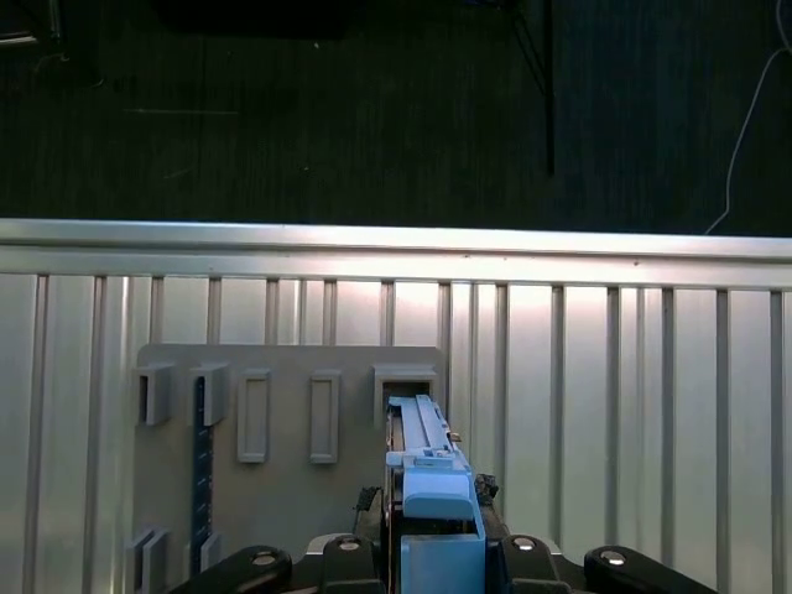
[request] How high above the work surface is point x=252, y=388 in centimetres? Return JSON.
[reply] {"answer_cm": 1.6}
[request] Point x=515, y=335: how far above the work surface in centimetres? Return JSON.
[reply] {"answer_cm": 0.0}
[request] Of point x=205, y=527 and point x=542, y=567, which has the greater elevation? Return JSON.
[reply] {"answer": "point x=542, y=567"}
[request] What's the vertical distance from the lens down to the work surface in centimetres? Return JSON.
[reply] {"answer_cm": 33.9}
